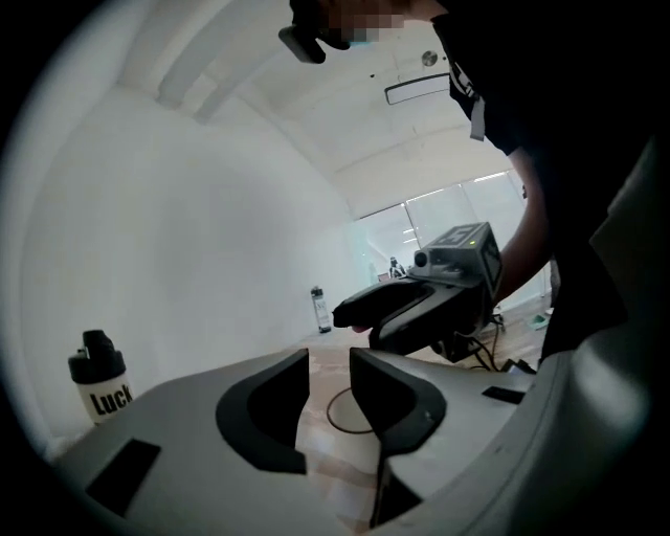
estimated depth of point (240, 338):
48.7 cm
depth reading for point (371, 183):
245.4 cm
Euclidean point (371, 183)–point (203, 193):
253.5 cm
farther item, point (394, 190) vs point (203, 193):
point (394, 190)
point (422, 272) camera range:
17.5 cm
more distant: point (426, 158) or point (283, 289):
point (426, 158)
